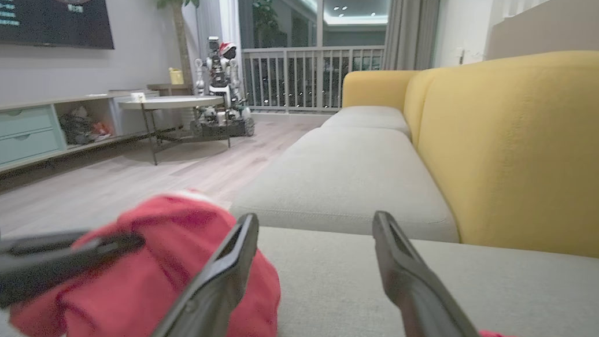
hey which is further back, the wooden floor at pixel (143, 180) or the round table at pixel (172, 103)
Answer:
Farther: the round table
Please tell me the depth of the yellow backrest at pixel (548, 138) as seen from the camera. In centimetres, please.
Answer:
47.6 cm, roughly.
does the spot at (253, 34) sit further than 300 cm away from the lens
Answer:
Yes.
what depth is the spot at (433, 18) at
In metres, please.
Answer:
About 3.367 m from the camera.
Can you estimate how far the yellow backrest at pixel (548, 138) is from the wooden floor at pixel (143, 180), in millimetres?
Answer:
It's about 2090 mm.
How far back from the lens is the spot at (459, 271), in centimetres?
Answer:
Maybe 36.2 cm.
